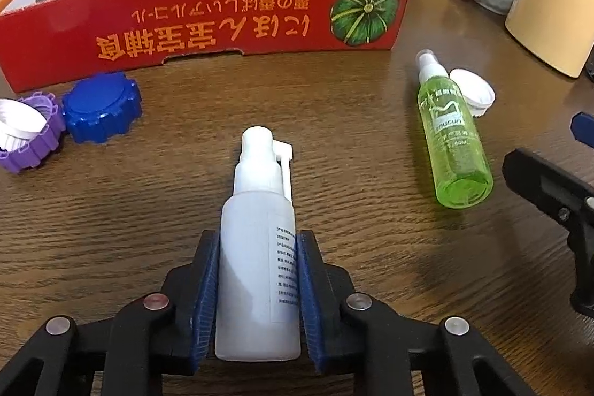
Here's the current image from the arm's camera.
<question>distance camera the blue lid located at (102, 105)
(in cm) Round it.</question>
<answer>17 cm</answer>
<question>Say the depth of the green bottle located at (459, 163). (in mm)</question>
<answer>138 mm</answer>
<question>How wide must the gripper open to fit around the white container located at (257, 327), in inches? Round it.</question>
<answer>1 in</answer>
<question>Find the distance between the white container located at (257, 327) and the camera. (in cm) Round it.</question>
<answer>9 cm</answer>
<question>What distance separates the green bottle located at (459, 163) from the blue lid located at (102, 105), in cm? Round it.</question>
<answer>19 cm</answer>
